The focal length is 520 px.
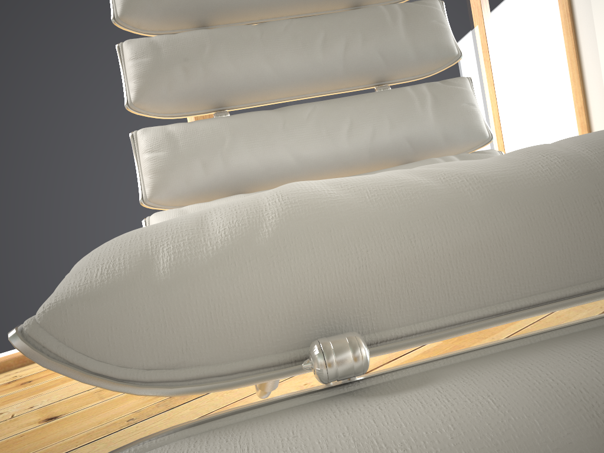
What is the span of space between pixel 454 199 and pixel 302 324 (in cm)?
11

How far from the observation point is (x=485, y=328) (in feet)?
0.88

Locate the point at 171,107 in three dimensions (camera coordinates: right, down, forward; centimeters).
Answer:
(-21, -16, 83)

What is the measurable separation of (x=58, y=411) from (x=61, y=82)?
1.06m

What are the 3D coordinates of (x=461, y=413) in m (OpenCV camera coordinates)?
(0.06, 0.08, 0.20)

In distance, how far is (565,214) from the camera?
0.28 m

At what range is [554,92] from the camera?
3.41 m

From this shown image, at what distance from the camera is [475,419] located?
0.65ft

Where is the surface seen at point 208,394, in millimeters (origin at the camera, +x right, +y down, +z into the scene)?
(-192, 379, 1075)

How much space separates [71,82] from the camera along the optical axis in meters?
1.73

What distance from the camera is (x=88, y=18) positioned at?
177 centimetres

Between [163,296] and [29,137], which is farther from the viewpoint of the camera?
[29,137]

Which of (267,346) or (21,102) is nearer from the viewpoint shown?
(267,346)

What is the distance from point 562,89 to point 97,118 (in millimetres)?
2998

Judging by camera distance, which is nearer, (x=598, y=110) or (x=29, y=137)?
(x=29, y=137)

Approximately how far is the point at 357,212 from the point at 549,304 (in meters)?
0.11

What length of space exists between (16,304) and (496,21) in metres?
2.88

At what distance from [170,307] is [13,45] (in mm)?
1726

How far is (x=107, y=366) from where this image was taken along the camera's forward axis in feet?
0.78

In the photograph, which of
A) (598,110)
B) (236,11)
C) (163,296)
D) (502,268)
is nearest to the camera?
(163,296)

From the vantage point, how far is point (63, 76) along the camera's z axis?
5.64 ft

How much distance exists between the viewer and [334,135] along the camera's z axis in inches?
31.0

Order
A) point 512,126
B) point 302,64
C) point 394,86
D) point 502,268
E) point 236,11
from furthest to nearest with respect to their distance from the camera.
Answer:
point 512,126, point 394,86, point 236,11, point 302,64, point 502,268
